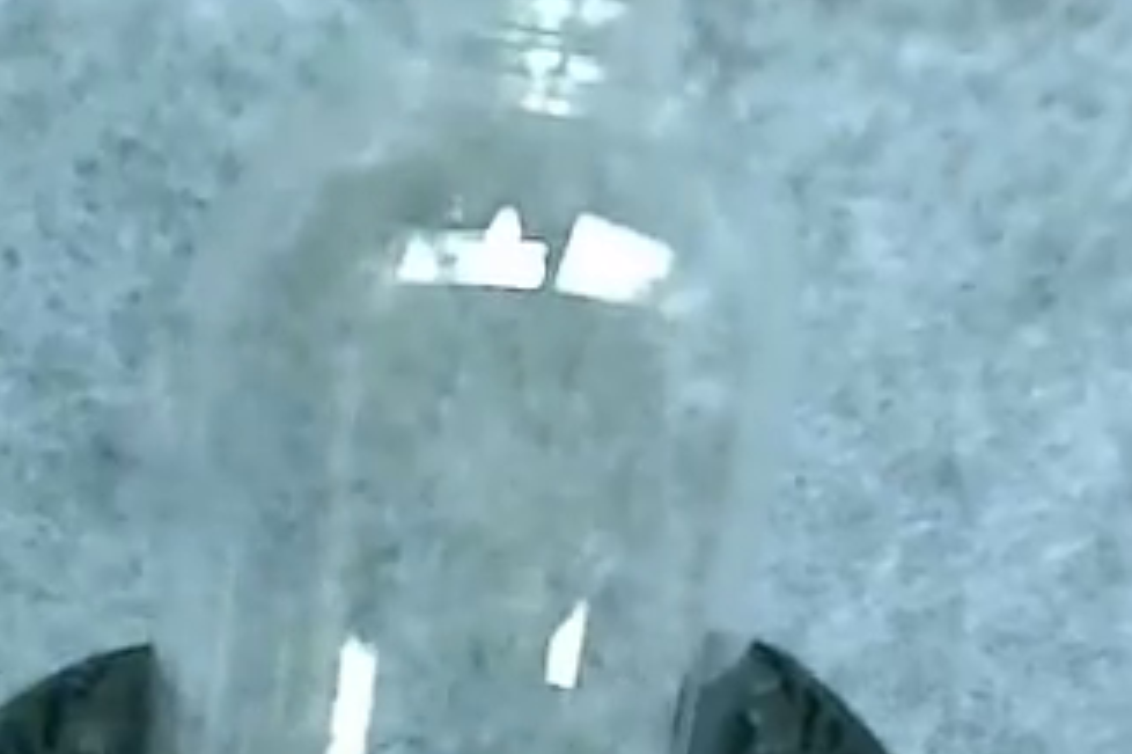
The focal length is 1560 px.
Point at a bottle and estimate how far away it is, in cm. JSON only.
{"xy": [473, 387], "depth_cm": 11.6}
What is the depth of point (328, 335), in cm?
11.5
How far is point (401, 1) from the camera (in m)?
0.115
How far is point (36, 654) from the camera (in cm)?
12.5
